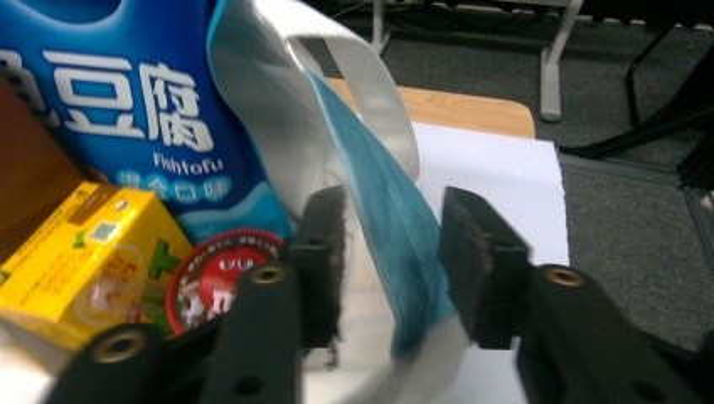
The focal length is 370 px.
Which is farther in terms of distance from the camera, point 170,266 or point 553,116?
point 553,116

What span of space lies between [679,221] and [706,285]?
19.9cm

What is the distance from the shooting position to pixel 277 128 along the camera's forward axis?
0.17 m

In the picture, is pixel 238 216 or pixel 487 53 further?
pixel 487 53

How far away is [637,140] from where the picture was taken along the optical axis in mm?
1078

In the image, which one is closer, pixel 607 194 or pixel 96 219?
pixel 96 219

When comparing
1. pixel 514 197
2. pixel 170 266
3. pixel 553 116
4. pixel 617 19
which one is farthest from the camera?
pixel 617 19

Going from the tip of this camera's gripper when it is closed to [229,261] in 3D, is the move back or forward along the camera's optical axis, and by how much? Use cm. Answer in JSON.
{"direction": "forward", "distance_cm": 6.9}

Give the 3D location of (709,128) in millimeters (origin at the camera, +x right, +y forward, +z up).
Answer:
(1029, 1061, 213)

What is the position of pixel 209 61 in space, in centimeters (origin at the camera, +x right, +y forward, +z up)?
(-5.5, 13.6, 5.2)

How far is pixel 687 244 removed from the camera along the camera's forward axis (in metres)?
0.98

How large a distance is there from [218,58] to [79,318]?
0.375ft

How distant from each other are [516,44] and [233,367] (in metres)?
1.94

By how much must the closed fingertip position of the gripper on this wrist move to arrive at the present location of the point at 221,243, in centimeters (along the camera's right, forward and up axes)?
(-7.9, 7.7, -1.5)

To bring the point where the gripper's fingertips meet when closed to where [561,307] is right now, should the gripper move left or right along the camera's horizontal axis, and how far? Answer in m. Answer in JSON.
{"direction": "right", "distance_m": 0.025}

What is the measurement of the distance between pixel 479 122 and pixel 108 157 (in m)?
0.34

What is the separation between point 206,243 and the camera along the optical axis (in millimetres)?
191

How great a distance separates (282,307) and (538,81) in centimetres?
168.4

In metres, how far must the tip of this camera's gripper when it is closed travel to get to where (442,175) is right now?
0.22

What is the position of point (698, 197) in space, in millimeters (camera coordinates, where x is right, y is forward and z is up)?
(1013, 1078, 12)

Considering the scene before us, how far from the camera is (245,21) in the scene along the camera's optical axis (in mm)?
132

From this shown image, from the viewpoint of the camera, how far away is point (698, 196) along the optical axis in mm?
1081

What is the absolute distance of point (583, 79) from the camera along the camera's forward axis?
1477 mm

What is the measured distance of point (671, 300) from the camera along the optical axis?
0.89 metres

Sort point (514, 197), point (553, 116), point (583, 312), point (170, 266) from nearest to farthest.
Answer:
1. point (583, 312)
2. point (170, 266)
3. point (514, 197)
4. point (553, 116)

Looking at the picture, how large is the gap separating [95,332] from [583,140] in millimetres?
1442

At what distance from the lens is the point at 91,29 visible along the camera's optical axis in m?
0.14
